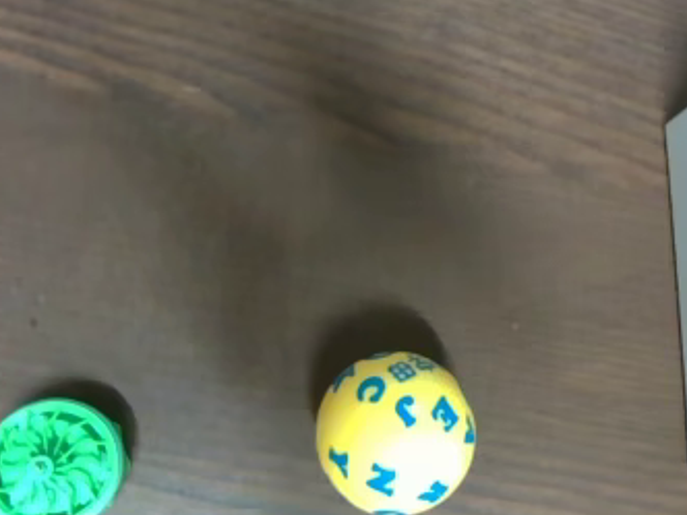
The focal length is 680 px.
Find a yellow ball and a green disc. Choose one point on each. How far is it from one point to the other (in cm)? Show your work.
Yellow ball: at (396, 433), depth ≈ 25.0 cm
Green disc: at (52, 472), depth ≈ 25.3 cm
Gap in the image plane ≈ 13.1 cm
Depth gap = 25.3 - 25.0 = 0.3 cm
Straight-line distance = sqrt(gap in the image plane^2 + depth gap^2) = sqrt(13.1^2 + 0.3^2) = 13.1 cm
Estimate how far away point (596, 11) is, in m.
0.37
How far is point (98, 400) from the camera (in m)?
0.29
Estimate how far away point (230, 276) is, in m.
0.31
